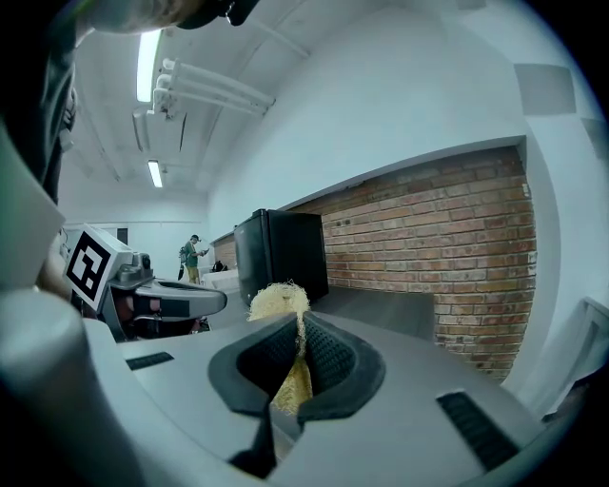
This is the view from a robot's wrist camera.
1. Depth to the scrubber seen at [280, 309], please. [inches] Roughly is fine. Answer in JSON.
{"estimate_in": 4}
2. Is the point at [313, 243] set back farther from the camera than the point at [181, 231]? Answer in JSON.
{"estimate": false}
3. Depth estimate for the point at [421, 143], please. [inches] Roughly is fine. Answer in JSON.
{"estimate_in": 19}
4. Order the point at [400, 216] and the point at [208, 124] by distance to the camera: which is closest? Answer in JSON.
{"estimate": "point at [400, 216]"}
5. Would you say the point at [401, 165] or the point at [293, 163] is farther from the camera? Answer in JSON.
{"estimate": "point at [293, 163]"}
